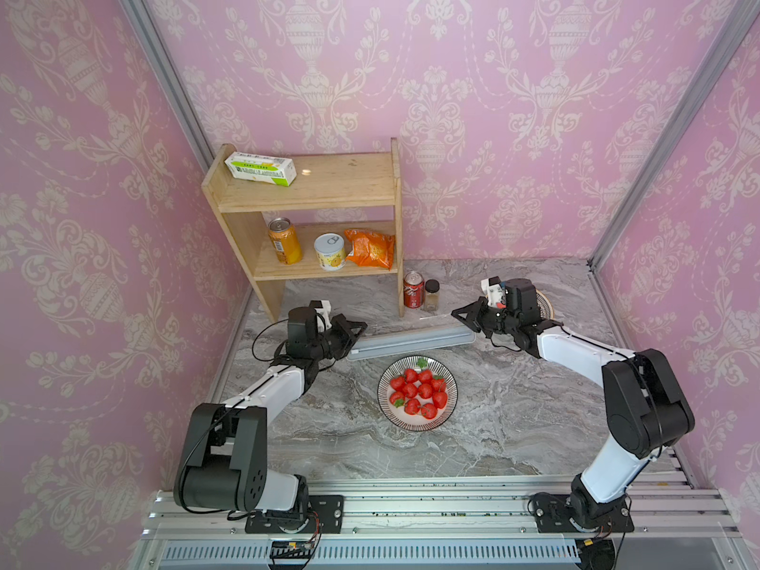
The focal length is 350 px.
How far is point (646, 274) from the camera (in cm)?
101.3
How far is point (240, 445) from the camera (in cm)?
44.5
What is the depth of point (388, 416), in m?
0.854
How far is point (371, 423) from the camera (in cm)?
88.1
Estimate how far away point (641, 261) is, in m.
1.039
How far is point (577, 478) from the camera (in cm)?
67.4
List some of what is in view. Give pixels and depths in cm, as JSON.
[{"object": "striped plate of strawberries", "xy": [399, 417], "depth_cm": 87.2}, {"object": "wooden two-tier shelf", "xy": [240, 212], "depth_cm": 74.1}, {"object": "orange drink can", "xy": [286, 238], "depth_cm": 85.0}, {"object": "orange snack bag", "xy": [368, 249], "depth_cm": 90.0}, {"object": "red strawberries pile", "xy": [424, 392], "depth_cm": 89.3}, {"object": "small brown spice jar", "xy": [432, 286], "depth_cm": 103.8}]
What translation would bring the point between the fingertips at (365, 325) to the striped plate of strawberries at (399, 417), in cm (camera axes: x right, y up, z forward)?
8.5, -22.6, -2.1
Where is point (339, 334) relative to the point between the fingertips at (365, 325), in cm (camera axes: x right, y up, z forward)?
-4.9, -1.3, -9.2
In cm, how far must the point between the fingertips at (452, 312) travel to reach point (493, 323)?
13.1
